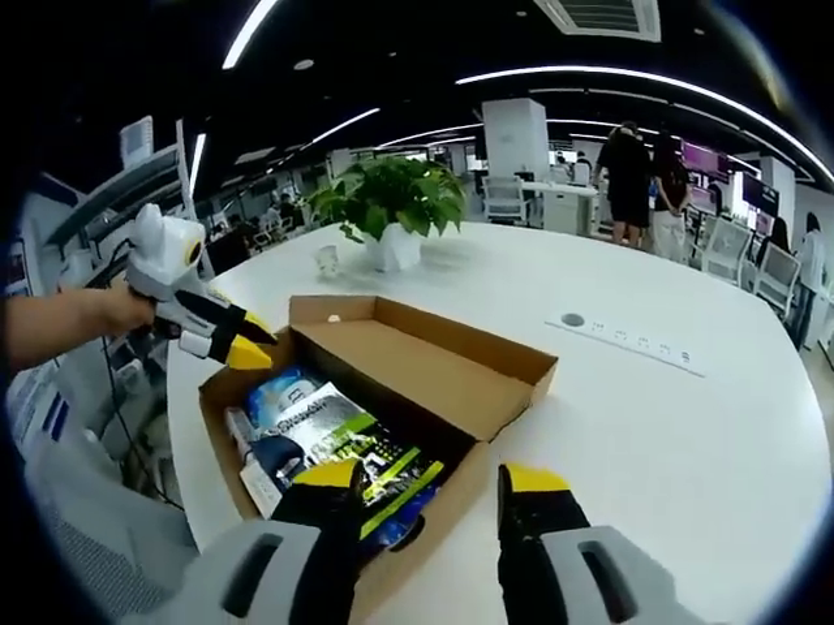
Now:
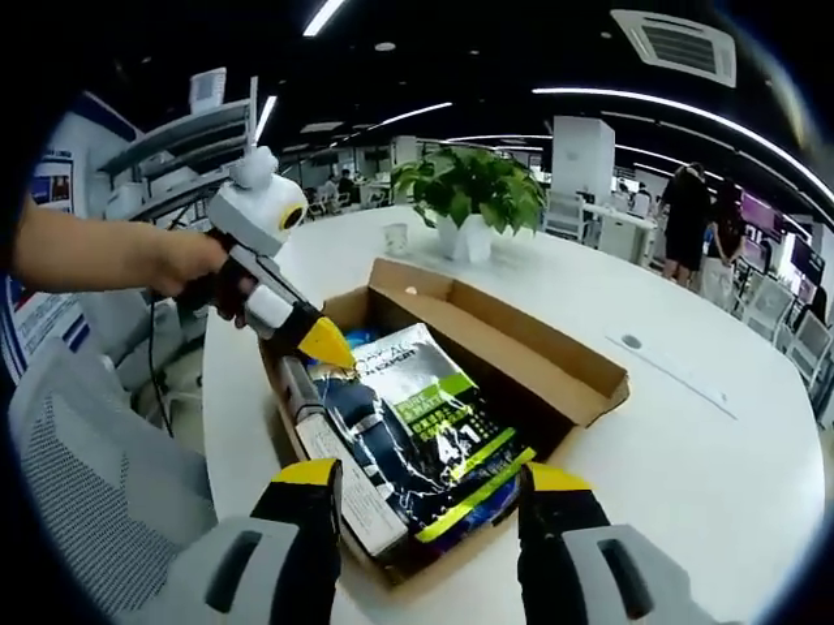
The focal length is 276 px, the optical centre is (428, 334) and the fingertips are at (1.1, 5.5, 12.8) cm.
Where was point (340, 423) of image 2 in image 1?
[270, 468]
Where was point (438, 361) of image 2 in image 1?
[345, 407]
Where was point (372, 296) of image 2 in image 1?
[294, 334]
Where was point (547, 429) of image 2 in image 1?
[453, 444]
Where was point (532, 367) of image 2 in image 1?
[452, 377]
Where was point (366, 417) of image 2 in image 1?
[290, 460]
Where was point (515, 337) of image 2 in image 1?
[441, 345]
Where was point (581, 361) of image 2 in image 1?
[508, 357]
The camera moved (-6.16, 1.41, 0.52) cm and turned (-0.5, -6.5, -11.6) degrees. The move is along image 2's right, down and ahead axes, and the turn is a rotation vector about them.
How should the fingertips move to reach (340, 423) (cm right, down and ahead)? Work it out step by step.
Same point in image 1: (270, 468)
Lens distortion: too large to triangulate
Depth ≈ 18.8 cm
Right of the camera ≈ -6.5 cm
Down from the camera ≈ 6.6 cm
Offset = (right, down, depth) - fingertips = (-6.5, 6.6, 18.8) - (1.1, 5.5, 12.8) = (-7.6, 1.1, 6.0) cm
Would closing now pinch that exact spot? no
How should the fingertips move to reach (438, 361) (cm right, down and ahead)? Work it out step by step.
Same point in image 1: (345, 407)
Lens distortion: small
Corrected for the turn = (345, 407) rotated by (0.5, 6.5, 11.6) degrees = (366, 388)
Disparity in x = 366 - 438 = -72 px
Pixels from centre = 366 - 428 = -62 px
Depth = (focal length * move right - pixels from centre * move ahead) / disparity = (276 * (-6.16) - (-62) * 0.52) / (-72) = (-1700.16 - (-32.24)) / (-72) = -1667.92 / (-72) = 23.2 cm
Right of the camera = (x - centre x) * depth / focal length = (438 - 428) * 23.2 / 276 = 0.8 cm
Down from the camera = (y - centre y) * depth / focal length = (361 - 334) * 23.2 / 276 = 2.3 cm
Offset = (right, down, depth) - fingertips = (0.8, 2.3, 23.2) - (1.1, 5.5, 12.8) = (-0.3, -3.2, 10.4) cm
Would closing now pinch that exact spot? no
